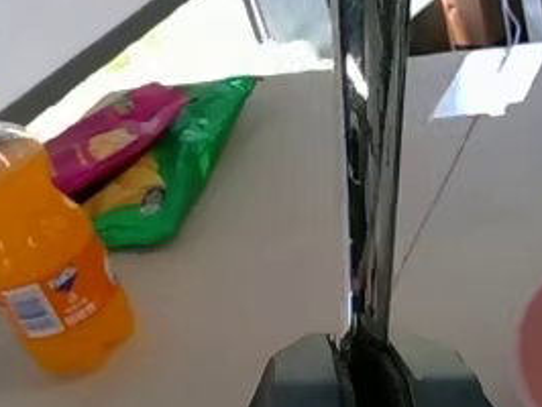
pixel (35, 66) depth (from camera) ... 85.4 cm
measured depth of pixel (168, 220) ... 51.9 cm
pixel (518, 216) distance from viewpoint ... 42.0 cm
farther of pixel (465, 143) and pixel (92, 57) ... pixel (92, 57)
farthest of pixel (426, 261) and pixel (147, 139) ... pixel (147, 139)
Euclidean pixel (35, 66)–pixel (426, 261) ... 57.3 cm
